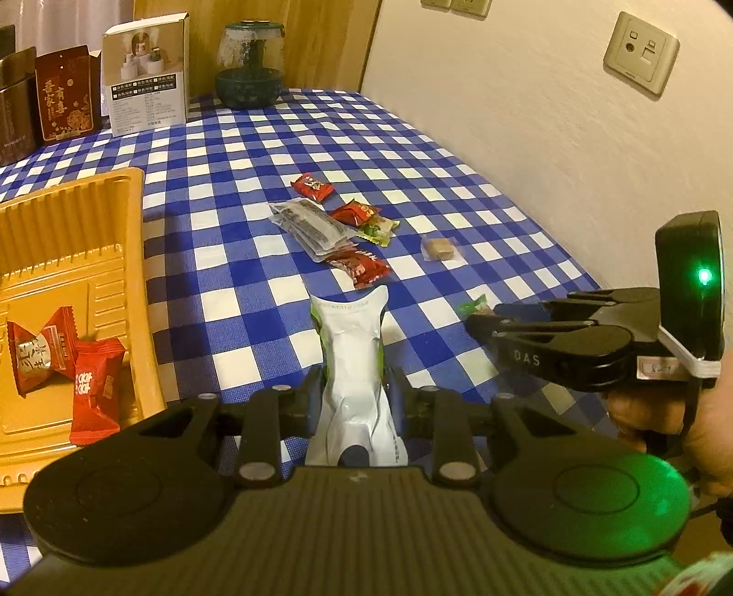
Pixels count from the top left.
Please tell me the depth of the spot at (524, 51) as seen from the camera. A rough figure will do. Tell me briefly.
Looking through the camera, the spot at (524, 51) is about 0.35 metres away.
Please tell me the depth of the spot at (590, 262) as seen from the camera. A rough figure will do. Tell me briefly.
Looking through the camera, the spot at (590, 262) is about 0.37 metres away.
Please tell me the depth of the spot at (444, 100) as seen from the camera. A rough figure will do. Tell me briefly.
Looking through the camera, the spot at (444, 100) is about 0.52 metres away.
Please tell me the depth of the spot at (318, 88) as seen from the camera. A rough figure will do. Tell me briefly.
Looking through the camera, the spot at (318, 88) is about 0.67 metres away.
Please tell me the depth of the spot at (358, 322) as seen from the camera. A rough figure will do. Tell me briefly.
Looking through the camera, the spot at (358, 322) is about 0.17 metres away.
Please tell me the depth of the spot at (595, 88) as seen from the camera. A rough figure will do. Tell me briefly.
Looking through the camera, the spot at (595, 88) is about 0.29 metres away.
